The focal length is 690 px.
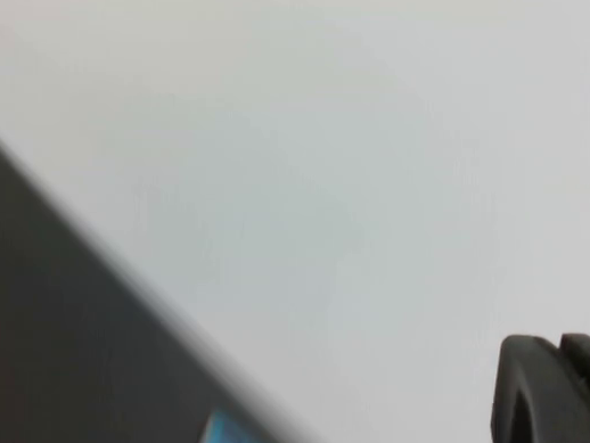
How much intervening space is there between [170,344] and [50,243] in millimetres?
138

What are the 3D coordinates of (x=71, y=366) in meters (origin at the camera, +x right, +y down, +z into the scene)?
(-0.151, 0.098, 0.472)

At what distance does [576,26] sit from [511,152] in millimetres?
101

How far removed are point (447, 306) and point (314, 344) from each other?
12.0cm

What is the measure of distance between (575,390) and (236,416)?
57.0cm

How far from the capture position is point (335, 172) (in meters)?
0.559

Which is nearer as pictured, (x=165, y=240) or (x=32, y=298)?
(x=32, y=298)

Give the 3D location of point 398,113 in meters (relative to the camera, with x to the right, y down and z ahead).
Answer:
(0.080, -0.084, 0.538)

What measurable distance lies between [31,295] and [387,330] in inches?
11.47

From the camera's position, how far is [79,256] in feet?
1.847

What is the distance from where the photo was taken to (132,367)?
0.535 metres

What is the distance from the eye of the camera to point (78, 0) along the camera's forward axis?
52.5 cm

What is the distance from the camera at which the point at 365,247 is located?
22.74 inches

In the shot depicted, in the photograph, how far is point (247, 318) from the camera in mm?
617

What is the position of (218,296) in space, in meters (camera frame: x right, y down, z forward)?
(-0.068, 0.067, 0.613)

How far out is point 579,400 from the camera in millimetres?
90

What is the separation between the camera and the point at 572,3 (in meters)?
0.505

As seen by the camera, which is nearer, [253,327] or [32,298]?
[32,298]

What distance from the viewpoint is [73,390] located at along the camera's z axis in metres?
0.459

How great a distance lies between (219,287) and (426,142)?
0.716 feet

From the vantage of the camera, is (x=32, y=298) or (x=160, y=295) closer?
(x=32, y=298)
